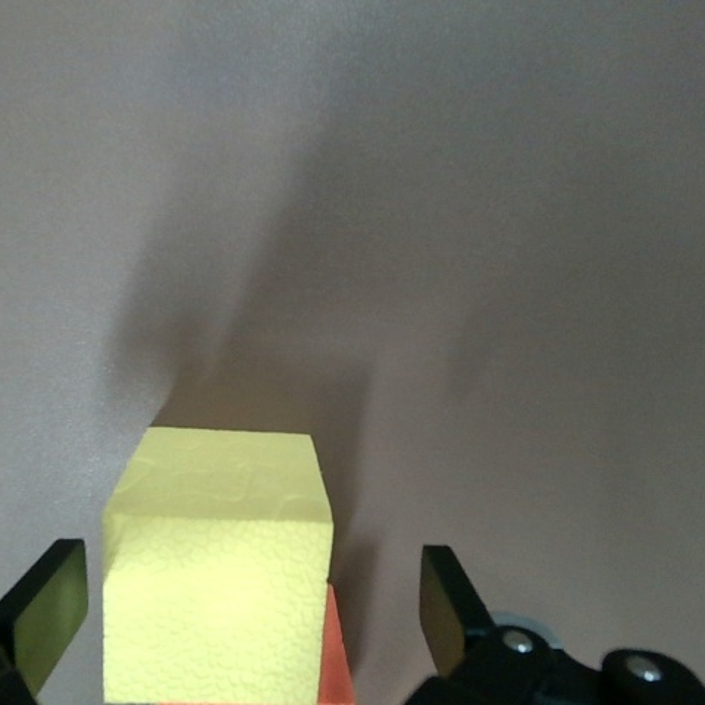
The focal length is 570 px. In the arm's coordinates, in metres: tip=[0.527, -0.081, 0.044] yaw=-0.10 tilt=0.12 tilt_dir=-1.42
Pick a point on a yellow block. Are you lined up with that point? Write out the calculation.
Yellow block: at (219, 580)
Going straight down, the gripper lands at: (253, 574)
Gap right in the image ≈ -0.008 m
Gap up in the image ≈ 0.007 m
Image right, in the arm's axes = (cos(yaw), sin(yaw)) = (cos(-0.10), sin(-0.10)) = (0.995, -0.100)
Image up, in the arm's axes = (-sin(yaw), cos(yaw)) = (0.100, 0.995)
Move = gap right · image right + gap up · image up = -0.008 · (0.995, -0.100) + 0.007 · (0.100, 0.995) = (-0.007, 0.008) m
Goal = tip + move = (0.527, -0.081) + (-0.007, 0.008) = (0.520, -0.073) m
Distance to move = √((-0.007)² + 0.008²) = 0.011 m
Lined up (within 0.02 m)? 0.011 < 0.02, so yes
